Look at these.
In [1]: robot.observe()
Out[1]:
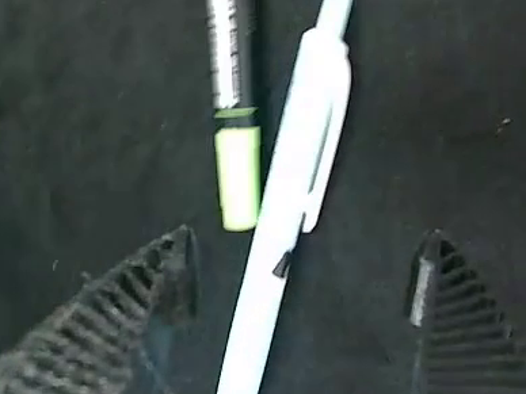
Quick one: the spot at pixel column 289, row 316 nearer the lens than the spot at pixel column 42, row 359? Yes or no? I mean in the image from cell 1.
no
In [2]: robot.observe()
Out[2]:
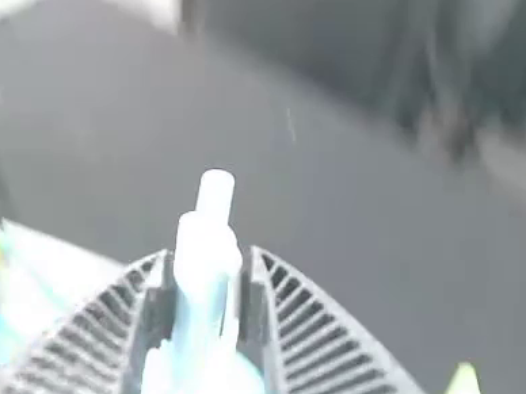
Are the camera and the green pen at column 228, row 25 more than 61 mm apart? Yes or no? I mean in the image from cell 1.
yes
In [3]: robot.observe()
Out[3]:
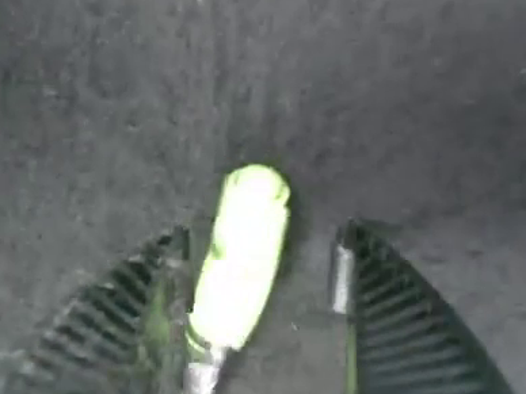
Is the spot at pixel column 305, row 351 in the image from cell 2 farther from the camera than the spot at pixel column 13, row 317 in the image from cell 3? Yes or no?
no
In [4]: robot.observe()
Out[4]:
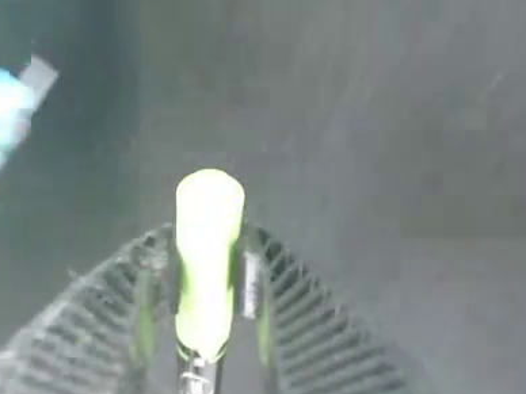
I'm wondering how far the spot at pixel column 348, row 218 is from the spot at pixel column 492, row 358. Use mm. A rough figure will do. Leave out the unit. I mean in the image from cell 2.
143
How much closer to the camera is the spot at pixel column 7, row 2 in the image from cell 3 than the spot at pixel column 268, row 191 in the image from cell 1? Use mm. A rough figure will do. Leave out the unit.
50
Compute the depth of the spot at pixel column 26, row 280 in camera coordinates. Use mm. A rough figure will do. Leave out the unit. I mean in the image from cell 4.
236
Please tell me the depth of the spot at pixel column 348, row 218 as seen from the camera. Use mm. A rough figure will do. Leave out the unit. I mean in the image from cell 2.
486
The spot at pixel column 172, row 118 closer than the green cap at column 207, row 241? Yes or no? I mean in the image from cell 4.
no
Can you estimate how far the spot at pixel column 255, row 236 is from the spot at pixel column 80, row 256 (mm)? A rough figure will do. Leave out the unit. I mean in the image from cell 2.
129
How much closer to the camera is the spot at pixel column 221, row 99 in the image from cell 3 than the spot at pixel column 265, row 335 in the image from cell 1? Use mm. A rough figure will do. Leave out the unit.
49
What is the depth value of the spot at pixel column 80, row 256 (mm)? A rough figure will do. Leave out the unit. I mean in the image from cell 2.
444
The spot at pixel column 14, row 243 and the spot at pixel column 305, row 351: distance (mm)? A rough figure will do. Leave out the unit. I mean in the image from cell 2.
398
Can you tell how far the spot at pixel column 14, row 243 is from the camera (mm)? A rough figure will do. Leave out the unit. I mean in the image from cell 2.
449
